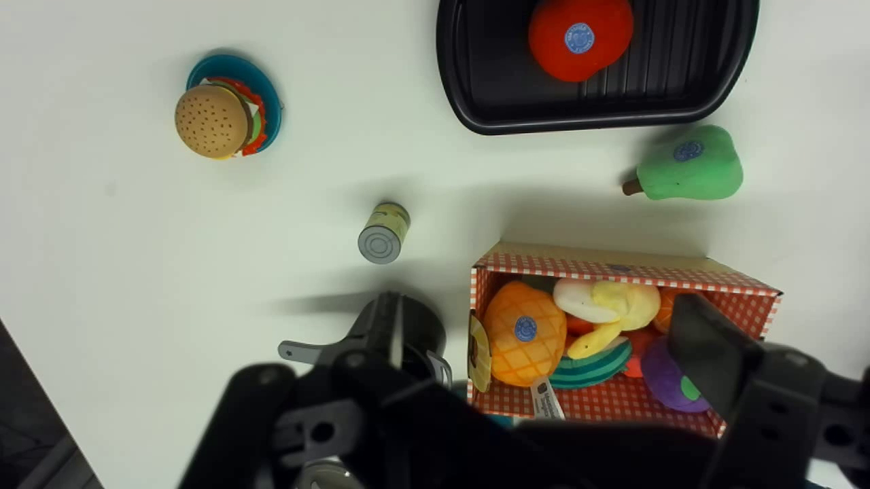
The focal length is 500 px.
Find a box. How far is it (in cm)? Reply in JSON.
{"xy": [617, 399], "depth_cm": 54.1}
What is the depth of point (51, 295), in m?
0.640
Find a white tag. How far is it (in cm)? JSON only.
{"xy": [542, 403], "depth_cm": 43.4}
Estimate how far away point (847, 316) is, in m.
0.548
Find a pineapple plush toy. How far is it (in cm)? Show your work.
Pixel: (524, 320)
Endpoints: (511, 384), (534, 289)
Size in pixels = √((534 − 511)² + (384 − 289)²) = 98 px
Actual size ≈ 9.1 cm
Depth = focal length × actual size ÷ size in pixels = 500 × 9.1 ÷ 98 = 46.4 cm
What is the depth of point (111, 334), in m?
0.662
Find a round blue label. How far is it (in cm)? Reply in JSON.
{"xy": [578, 34], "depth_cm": 37.0}
